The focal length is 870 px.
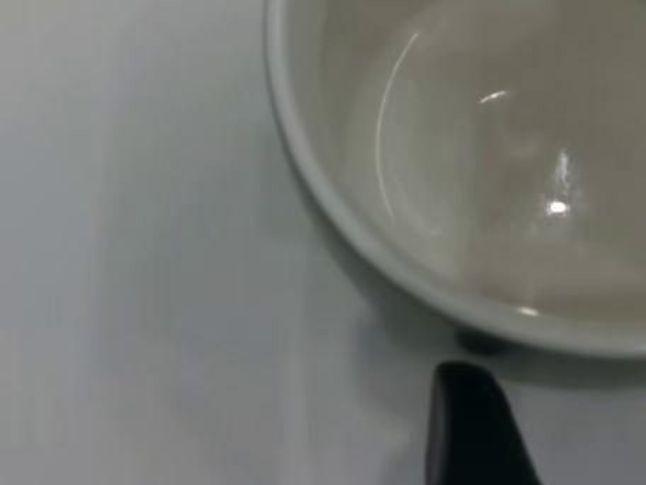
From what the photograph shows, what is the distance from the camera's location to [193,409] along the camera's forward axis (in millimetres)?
158

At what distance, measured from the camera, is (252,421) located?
0.512 ft

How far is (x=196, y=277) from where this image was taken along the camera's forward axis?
0.161 m

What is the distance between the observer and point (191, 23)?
6.57 inches

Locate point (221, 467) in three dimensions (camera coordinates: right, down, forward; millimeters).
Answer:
(-18, 40, 156)

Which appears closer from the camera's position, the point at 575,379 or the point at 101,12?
the point at 575,379

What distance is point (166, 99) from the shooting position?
0.166 m

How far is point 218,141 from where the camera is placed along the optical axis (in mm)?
163

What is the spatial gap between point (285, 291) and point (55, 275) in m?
0.045

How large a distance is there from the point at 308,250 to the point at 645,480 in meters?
0.067

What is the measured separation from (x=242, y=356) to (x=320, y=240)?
26mm

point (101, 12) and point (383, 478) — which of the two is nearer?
point (383, 478)

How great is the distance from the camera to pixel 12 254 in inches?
6.56

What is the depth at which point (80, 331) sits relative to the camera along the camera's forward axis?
0.534ft

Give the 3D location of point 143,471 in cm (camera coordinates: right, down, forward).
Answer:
(-3.3, 4.2, 15.8)

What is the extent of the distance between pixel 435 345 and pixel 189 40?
0.244ft

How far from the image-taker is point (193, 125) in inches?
6.47

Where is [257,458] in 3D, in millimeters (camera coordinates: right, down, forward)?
(-12, 39, 155)

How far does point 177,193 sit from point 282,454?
0.052m
